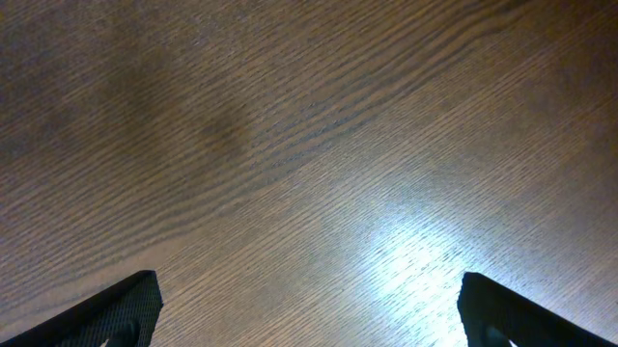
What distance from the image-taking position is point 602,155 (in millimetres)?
222

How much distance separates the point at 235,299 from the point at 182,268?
3.5cm

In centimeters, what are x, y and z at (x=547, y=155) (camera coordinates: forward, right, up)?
(21.4, 16.6, 1.1)

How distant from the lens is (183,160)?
0.172m

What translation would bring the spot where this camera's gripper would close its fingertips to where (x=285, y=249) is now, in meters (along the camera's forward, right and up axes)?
(0.092, -0.012, -0.011)

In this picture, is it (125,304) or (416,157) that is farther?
(416,157)

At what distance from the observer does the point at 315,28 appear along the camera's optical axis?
0.583ft

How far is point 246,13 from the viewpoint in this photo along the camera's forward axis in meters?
0.170

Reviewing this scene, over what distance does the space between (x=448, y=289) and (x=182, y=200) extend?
7.07 inches

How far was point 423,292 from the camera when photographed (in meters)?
0.207

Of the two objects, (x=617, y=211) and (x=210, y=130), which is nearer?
(x=210, y=130)

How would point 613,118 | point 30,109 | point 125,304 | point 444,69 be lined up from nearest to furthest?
1. point 125,304
2. point 30,109
3. point 444,69
4. point 613,118

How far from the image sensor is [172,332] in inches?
7.04

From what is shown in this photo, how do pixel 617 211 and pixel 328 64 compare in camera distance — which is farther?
pixel 617 211

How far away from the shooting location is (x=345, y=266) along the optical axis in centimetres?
19.4

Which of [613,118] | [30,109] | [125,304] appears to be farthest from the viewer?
[613,118]

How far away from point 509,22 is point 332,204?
0.536 feet

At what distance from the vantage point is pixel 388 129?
7.53 inches

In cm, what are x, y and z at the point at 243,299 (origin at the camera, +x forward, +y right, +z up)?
(18.5, -3.7, -7.5)

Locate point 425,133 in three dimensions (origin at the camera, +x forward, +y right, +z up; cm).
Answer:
(19.6, 7.5, 2.4)

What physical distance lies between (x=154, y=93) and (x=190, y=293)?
0.373 ft

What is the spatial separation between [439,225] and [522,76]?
113 mm

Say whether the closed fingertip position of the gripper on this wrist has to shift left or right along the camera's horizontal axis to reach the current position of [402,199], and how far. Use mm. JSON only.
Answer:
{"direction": "right", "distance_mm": 61}

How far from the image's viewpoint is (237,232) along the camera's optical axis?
0.180 metres

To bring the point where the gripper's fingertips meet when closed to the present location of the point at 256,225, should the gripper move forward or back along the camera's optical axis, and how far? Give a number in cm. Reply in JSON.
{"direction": "forward", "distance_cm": 8.7}

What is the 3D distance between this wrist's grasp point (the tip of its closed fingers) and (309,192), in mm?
94

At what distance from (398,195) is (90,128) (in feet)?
0.583
